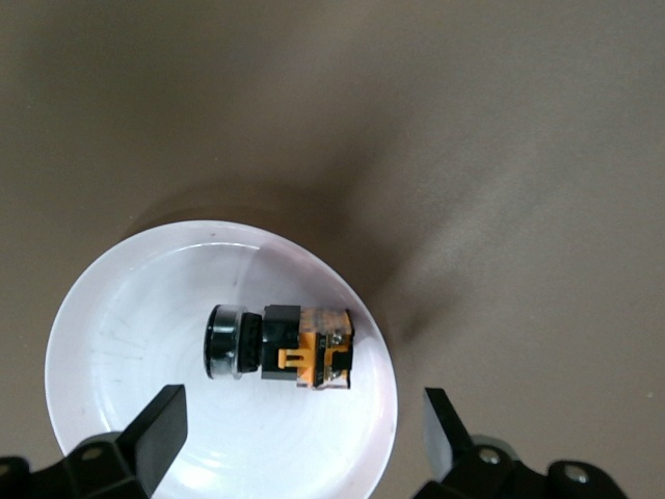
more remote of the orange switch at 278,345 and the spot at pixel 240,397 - The spot at pixel 240,397
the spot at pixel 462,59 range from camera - 19 cm
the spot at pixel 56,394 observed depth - 21 cm
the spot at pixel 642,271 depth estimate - 20 cm
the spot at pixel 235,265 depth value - 21 cm
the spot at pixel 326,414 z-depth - 22 cm
